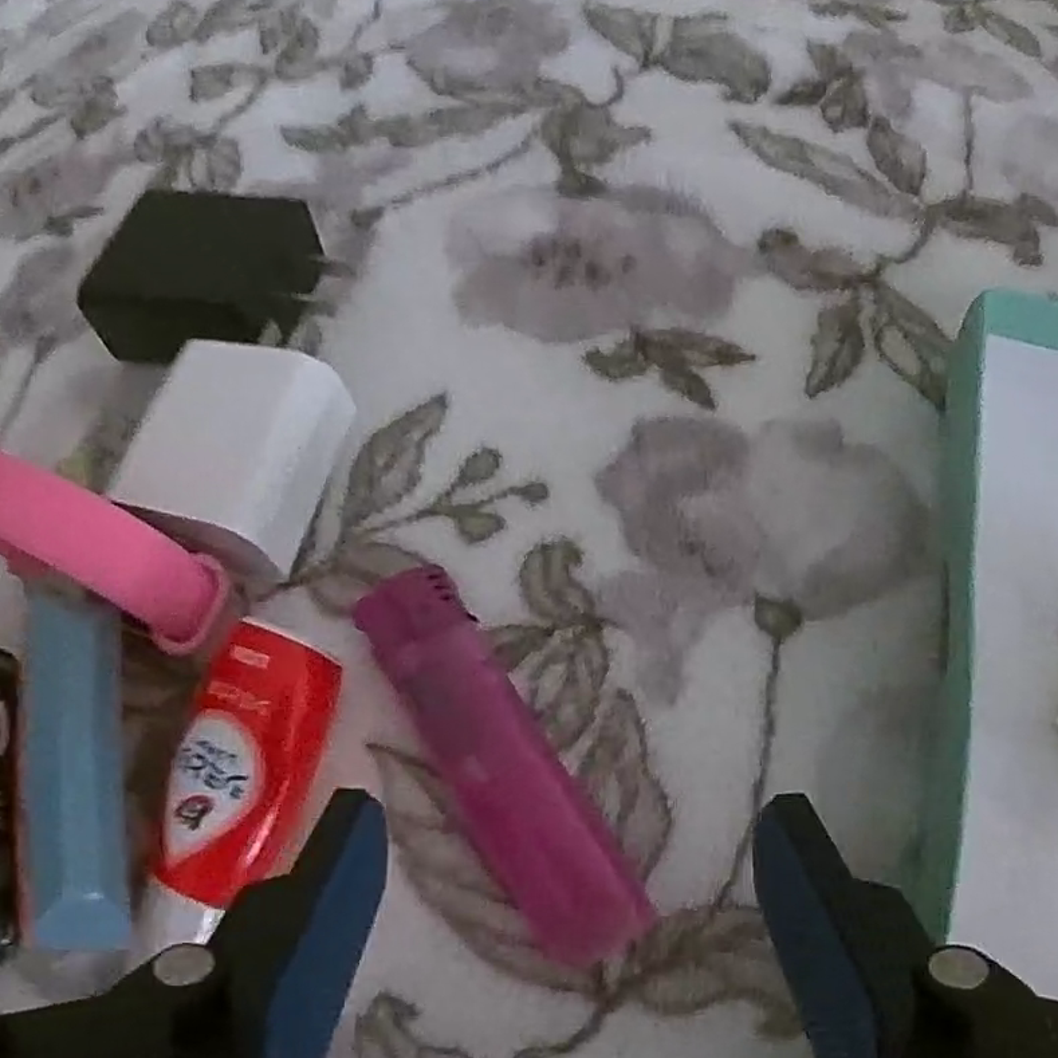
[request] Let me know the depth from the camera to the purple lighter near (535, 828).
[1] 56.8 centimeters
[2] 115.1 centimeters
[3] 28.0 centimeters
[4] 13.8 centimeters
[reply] [4]
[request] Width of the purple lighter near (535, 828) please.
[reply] 2.0 centimeters
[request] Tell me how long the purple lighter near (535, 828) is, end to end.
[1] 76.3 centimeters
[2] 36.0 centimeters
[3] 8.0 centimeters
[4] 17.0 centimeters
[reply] [3]
